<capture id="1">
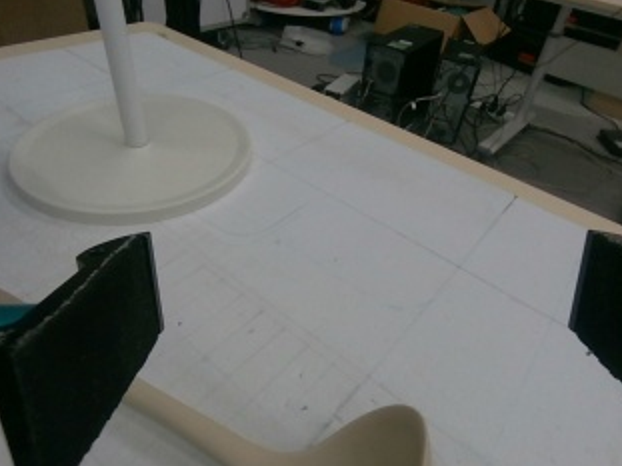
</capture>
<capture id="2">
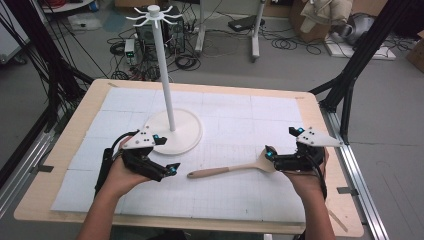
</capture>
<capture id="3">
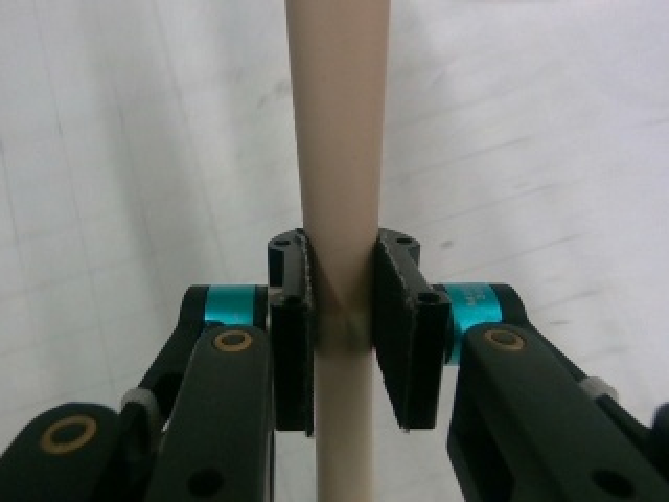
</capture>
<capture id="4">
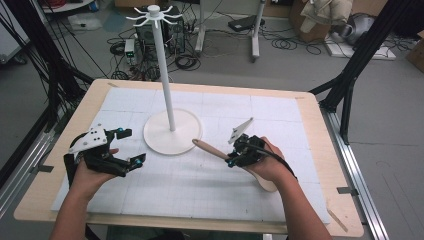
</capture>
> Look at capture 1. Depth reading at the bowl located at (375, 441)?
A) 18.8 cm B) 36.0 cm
A)
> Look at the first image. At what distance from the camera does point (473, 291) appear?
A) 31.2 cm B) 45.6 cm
A)
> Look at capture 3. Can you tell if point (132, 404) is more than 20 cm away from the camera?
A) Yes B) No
B)
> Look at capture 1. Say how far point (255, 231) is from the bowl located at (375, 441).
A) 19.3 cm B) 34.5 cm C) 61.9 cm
A)
